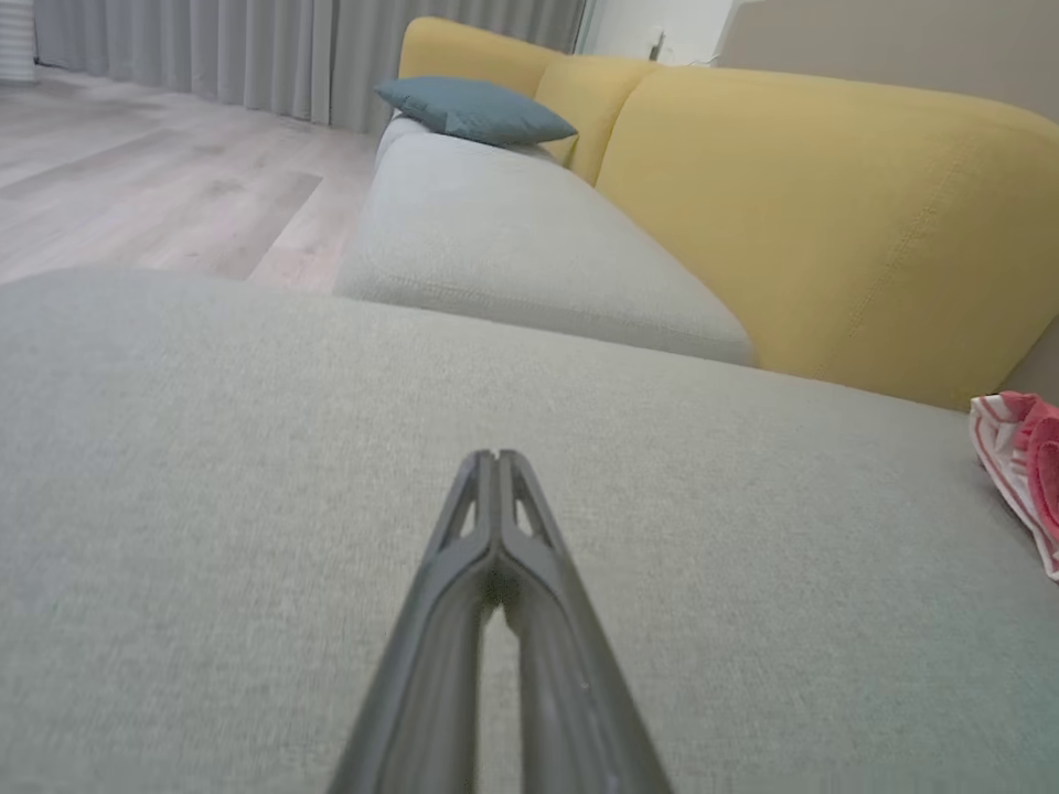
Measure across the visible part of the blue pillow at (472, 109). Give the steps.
Physical span ≈ 65.5 cm
Edge pixels: (378, 87), (575, 133)
Span in pixels = sqrt((575 - 378)^2 + (133 - 87)^2) = 202 px
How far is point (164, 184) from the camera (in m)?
1.68
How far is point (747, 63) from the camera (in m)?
1.49
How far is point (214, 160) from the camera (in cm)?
206.2
